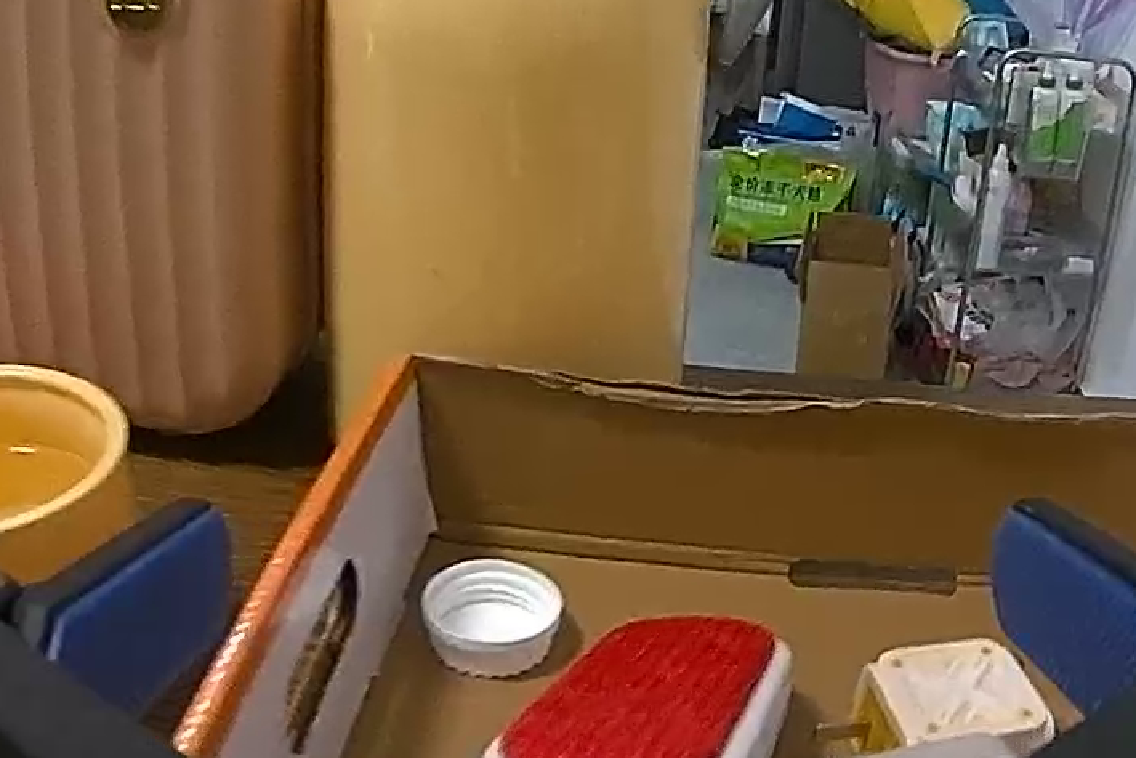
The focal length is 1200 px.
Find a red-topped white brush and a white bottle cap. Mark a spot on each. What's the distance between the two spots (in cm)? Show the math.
Red-topped white brush: at (641, 726), depth ≈ 24.0 cm
White bottle cap: at (494, 617), depth ≈ 34.4 cm
Difference in the image plane ≈ 4.3 cm
Depth difference = 34.4 − 24.0 = 10.4 cm
Total distance = √(difference in the image plane² + depth difference²) = √(4.3² + 10.4²) = 11.3 cm
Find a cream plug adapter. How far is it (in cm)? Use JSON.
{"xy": [950, 697], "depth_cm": 28.8}
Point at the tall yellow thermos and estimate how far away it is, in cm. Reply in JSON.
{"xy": [518, 45], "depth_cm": 38.2}
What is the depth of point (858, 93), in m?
2.954
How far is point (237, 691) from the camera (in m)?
0.227
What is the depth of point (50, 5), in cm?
37.5
